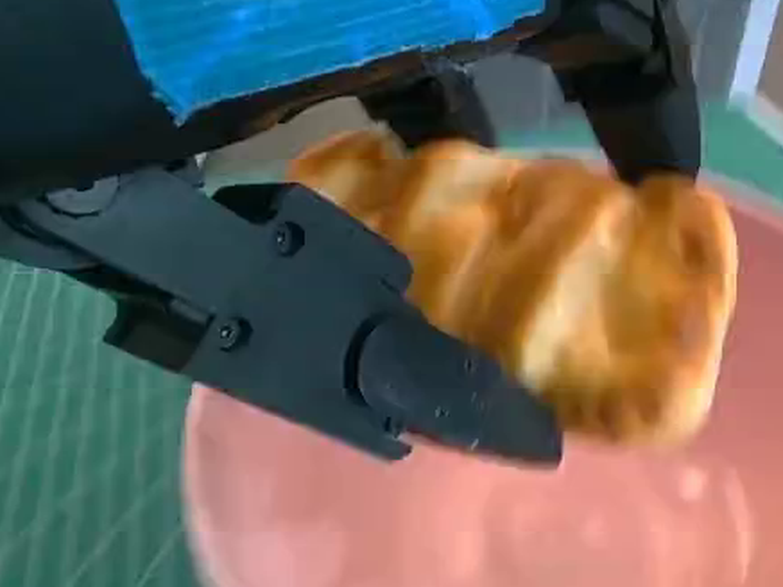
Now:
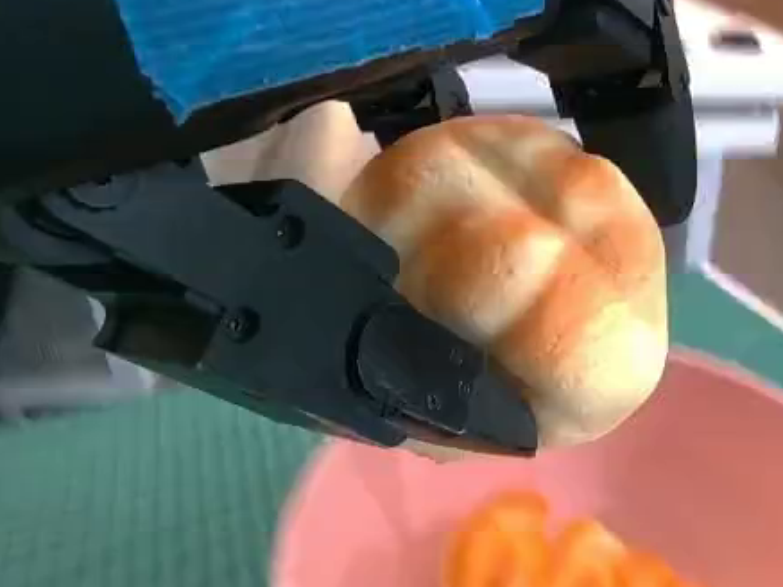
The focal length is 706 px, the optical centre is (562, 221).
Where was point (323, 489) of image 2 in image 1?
hidden
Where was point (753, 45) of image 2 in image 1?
out of view
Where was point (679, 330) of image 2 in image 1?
[714, 168]
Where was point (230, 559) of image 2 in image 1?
hidden
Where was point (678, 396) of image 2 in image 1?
hidden
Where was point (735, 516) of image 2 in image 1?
[758, 370]
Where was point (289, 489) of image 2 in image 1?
hidden
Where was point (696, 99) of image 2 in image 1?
out of view
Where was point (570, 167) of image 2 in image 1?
moved
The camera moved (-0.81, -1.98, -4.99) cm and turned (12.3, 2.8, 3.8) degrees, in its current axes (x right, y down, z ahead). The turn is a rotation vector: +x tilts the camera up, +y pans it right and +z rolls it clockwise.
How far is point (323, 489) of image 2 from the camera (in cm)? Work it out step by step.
In image 1: hidden, so can't triangulate
Depth by eye ≈ 23.6 cm
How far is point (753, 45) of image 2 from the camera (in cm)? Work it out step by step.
In image 1: out of view, so can't triangulate
Depth by eye ≈ 112.0 cm
